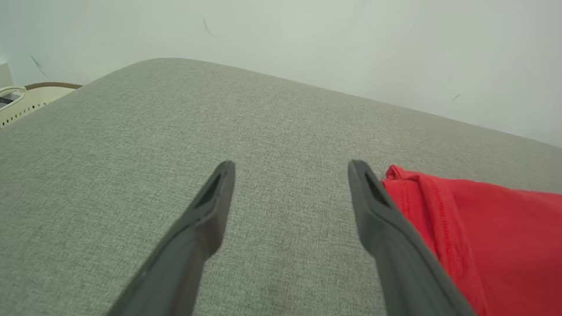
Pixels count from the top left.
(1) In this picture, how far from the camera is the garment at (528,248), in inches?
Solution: roughly 7.9 inches
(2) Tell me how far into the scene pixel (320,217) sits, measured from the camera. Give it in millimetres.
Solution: roughly 221 millimetres
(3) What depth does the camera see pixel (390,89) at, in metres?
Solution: roughly 0.601 metres
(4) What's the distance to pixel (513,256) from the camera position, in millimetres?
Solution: roughly 196 millimetres
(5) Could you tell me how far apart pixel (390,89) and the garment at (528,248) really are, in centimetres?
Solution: roughly 45.8 centimetres
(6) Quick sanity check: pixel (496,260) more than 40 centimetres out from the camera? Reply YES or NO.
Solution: NO
